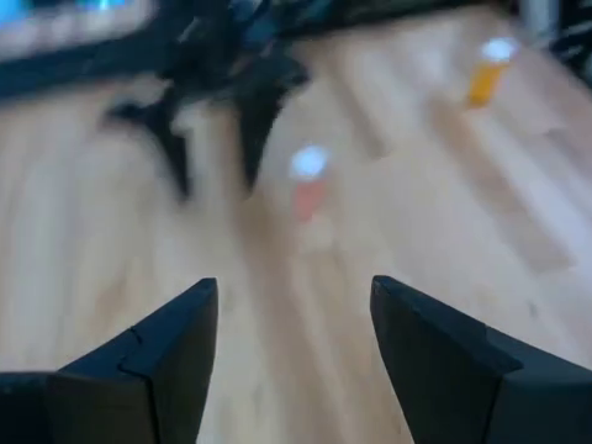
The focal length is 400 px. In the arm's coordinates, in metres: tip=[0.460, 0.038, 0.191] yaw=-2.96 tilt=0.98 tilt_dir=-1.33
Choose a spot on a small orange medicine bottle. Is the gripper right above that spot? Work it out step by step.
Small orange medicine bottle: at (497, 53)
Spot straight below the gripper: (297, 425)
Offset right in the image ≈ 0.208 m
Offset up in the image ≈ 0.306 m
Image right, in the arm's axes = (cos(yaw), sin(yaw)) = (cos(-2.96), sin(-2.96)) = (-0.984, -0.181)
Image up, in the arm's axes = (-sin(yaw), cos(yaw)) = (0.181, -0.984)
Move = offset right * image right + offset up * image up = 0.208 * (-0.984, -0.181) + 0.306 * (0.181, -0.984) = (-0.149, -0.339) m
Goal = tip + move = (0.460, 0.038) + (-0.149, -0.339) = (0.311, -0.301) m
Distance to move = sqrt((-0.149)^2 + (-0.339)^2) = 0.370 m
Lined up (within 0.02 m)? 0.370 >= 0.02, so no
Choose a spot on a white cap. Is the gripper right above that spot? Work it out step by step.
White cap: at (308, 160)
Spot straight below the gripper: (297, 425)
Offset right in the image ≈ 0.019 m
Offset up in the image ≈ 0.177 m
Image right, in the arm's axes = (cos(yaw), sin(yaw)) = (cos(-2.96), sin(-2.96)) = (-0.984, -0.181)
Image up, in the arm's axes = (-sin(yaw), cos(yaw)) = (0.181, -0.984)
Move = offset right * image right + offset up * image up = 0.019 * (-0.984, -0.181) + 0.177 * (0.181, -0.984) = (0.013, -0.178) m
Goal = tip + move = (0.460, 0.038) + (0.013, -0.178) = (0.473, -0.140) m
Distance to move = sqrt(0.013^2 + (-0.178)^2) = 0.178 m
Lined up (within 0.02 m)? 0.178 >= 0.02, so no
